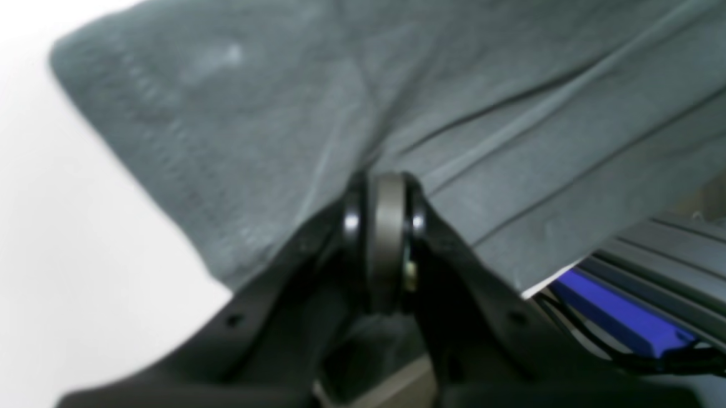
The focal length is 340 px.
Between the point at (470, 145) and the blue bar at (617, 315), how much farther out is the latter? Answer in a sentence.
From the viewpoint, the blue bar at (617, 315) is farther than the point at (470, 145) by approximately 15 cm.
Between the point at (30, 168) and the point at (456, 186), how much farther out is the latter? Answer in a sentence.
From the viewpoint, the point at (456, 186) is farther than the point at (30, 168) by approximately 4 cm.
Between the point at (423, 161) and the point at (635, 236), how much farther out is the latter? Answer in a sentence.
From the viewpoint, the point at (635, 236) is farther than the point at (423, 161) by approximately 14 cm.
Straight-line distance, the point at (470, 145) to the point at (30, 168)? Answer in a sentence.
The straight-line distance between the point at (470, 145) and the point at (30, 168) is 15 cm.
How far does the point at (82, 203) lie from the point of view of this shot? Answer in a sentence.
The point at (82, 203) lies at roughly 11 cm from the camera.
How far off is the point at (79, 357) from whoever took this picture? Answer in a sentence.
The depth at the point at (79, 357) is 12 cm.
Give me the direct distance from the point at (79, 357) to the blue bar at (617, 315). Answer in a sentence.
The straight-line distance between the point at (79, 357) and the blue bar at (617, 315) is 37 cm.
